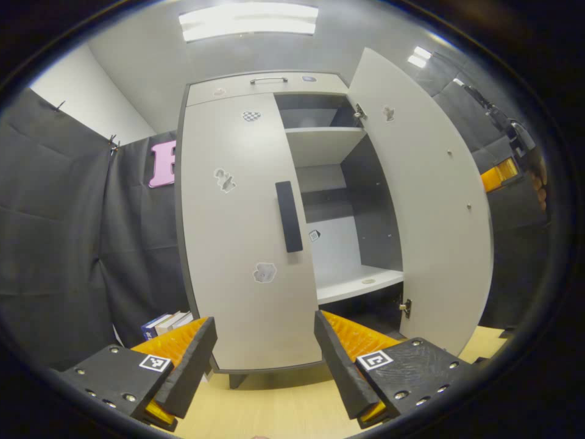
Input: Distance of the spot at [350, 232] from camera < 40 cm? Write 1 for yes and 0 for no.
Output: 0
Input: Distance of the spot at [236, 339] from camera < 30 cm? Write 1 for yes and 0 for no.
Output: 0
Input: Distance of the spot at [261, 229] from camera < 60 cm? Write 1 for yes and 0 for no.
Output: 1
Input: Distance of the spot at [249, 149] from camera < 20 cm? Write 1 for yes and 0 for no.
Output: 0
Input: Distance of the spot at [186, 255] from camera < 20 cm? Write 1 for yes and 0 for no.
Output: 0
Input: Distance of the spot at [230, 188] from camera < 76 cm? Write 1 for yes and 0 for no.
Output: 1
